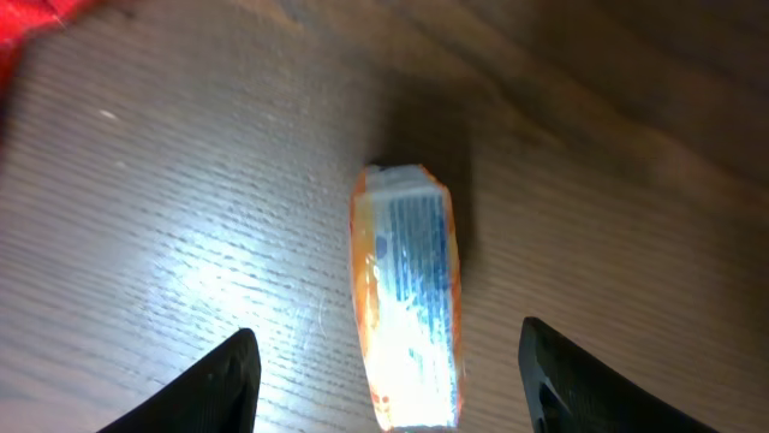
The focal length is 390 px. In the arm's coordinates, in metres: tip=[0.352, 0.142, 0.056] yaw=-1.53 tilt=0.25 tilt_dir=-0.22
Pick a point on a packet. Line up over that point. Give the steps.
Packet: pixel (406, 288)
Where the gripper would land: (379, 352)
Error right in the picture ≈ 0.007 m
Error up in the picture ≈ 0.017 m
Picture right, in the arm's axes = (cos(yaw), sin(yaw)) = (cos(-1.53), sin(-1.53)) = (0.041, -0.999)
Picture up, in the arm's axes = (-sin(yaw), cos(yaw)) = (0.999, 0.041)
Move = error right * picture right + error up * picture up = 0.007 * (0.041, -0.999) + 0.017 * (0.999, 0.041) = (0.017, -0.006) m
New position = tip + move = (0.352, 0.142) + (0.017, -0.006) = (0.369, 0.136) m
Distance to move = sqrt(0.017^2 + (-0.006)^2) = 0.018 m
Already lined up (within 0.02 m)? 0.018 < 0.02, so yes
